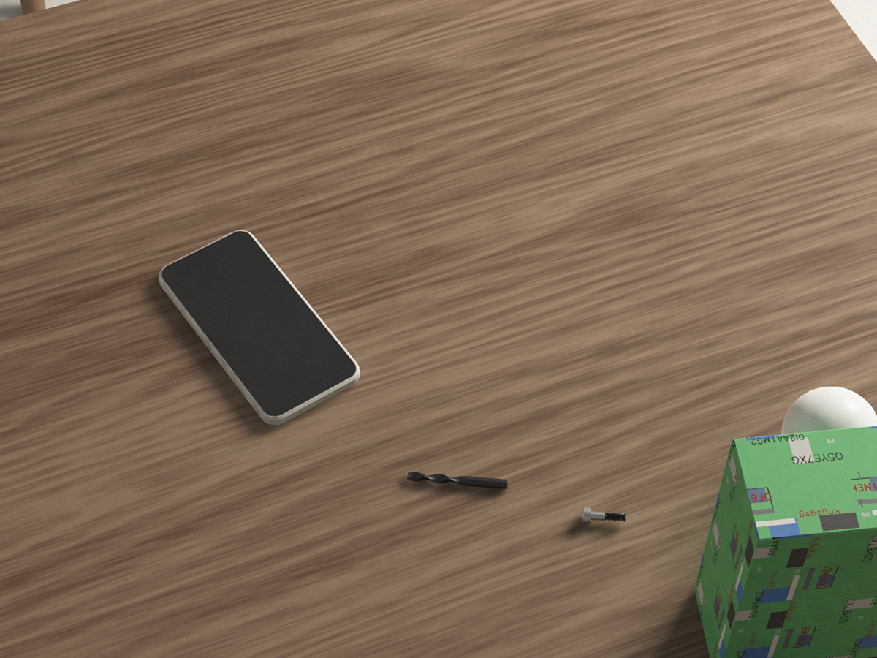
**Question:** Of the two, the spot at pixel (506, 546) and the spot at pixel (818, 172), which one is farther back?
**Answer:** spot at pixel (818, 172)

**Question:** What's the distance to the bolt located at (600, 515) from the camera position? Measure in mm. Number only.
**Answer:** 1111

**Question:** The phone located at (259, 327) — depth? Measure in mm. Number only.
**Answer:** 1188

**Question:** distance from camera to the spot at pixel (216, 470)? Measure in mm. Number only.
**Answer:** 1134

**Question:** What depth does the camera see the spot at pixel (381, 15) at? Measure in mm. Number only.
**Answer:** 1366

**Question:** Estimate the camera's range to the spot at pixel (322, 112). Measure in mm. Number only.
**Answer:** 1308

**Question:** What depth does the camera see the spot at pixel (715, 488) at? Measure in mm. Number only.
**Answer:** 1132

